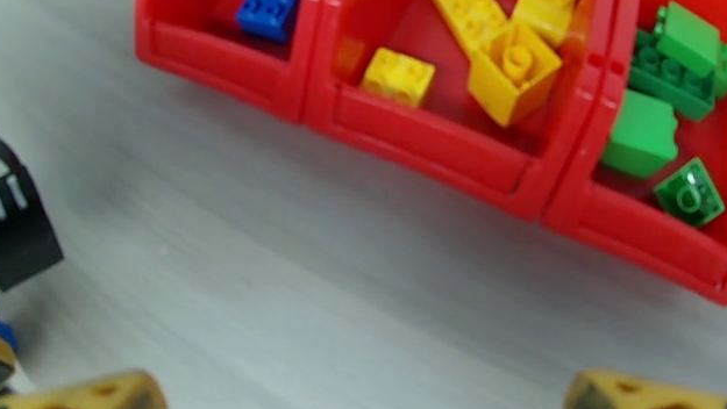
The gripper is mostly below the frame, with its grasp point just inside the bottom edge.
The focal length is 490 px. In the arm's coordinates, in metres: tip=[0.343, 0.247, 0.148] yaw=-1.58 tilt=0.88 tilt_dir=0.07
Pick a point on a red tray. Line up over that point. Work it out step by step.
Red tray: pixel (421, 140)
Going straight down, the gripper lands at: (404, 380)
Error right in the image ≈ 0.011 m
Error up in the image ≈ 0.105 m
Image right, in the arm's axes = (cos(yaw), sin(yaw)) = (cos(-1.58), sin(-1.58)) = (-0.009, -1.000)
Image up, in the arm's axes = (-sin(yaw), cos(yaw)) = (1.000, -0.009)
Move = error right × image right + error up × image up = 0.011 × (-0.009, -1.000) + 0.105 × (1.000, -0.009) = (0.105, -0.012) m
Target = tip + move = (0.343, 0.247) + (0.105, -0.012) = (0.448, 0.235) m
Length of the move = √(0.105² + (-0.012)²) = 0.106 m
Lined up already (within 0.02 m)? 0.106 ≥ 0.02, so no
